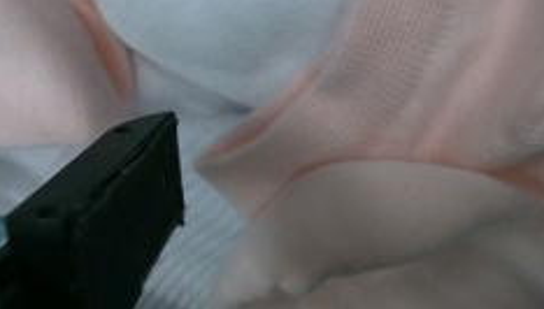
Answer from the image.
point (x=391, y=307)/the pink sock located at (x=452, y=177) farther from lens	point (x=391, y=307)
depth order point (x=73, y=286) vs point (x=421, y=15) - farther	point (x=421, y=15)
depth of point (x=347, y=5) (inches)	3.8
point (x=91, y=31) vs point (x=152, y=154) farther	point (x=91, y=31)
